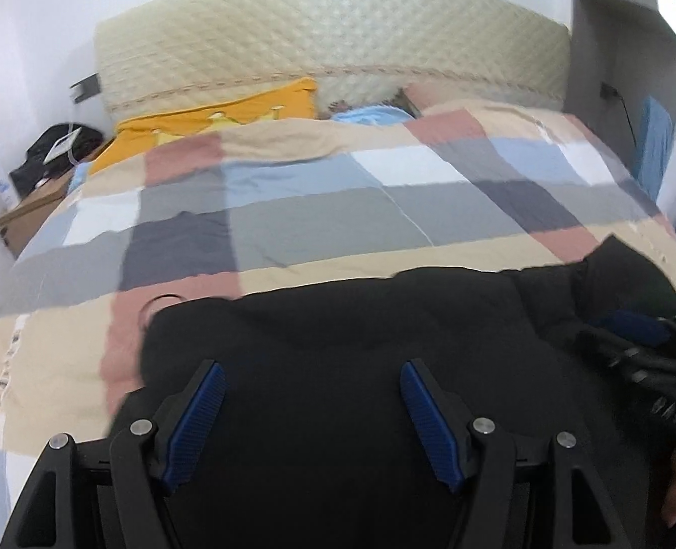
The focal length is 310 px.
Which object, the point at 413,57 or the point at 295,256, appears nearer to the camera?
the point at 295,256

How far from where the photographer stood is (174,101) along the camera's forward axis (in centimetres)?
75.9

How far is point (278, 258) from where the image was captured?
1.280 feet

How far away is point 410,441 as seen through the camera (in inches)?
3.80

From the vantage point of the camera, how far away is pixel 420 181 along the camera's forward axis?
531 millimetres

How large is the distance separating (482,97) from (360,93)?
43.9 centimetres

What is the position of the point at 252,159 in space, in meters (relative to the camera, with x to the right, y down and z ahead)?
(-0.168, -0.231, 0.571)

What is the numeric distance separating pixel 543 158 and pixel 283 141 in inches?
25.38

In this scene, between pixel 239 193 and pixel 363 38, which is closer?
pixel 239 193

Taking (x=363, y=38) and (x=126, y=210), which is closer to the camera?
(x=126, y=210)

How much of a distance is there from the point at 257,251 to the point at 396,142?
17.40 inches

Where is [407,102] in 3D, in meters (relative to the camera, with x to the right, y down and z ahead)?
(0.219, -0.520, 0.815)

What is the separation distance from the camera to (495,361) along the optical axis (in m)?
0.123

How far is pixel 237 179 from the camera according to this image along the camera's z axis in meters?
0.535

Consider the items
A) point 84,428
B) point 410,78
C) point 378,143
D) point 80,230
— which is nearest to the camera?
point 84,428

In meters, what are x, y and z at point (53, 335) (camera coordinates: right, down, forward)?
(-0.385, 0.082, 0.278)

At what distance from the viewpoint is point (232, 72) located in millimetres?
746

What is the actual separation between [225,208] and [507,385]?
469 millimetres

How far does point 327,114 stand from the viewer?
0.871 metres

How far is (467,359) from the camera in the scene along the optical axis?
124 mm

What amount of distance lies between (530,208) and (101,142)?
1.347m

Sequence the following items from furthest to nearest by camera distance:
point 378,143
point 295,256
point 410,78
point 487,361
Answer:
point 410,78
point 378,143
point 295,256
point 487,361

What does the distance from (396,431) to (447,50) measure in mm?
1093
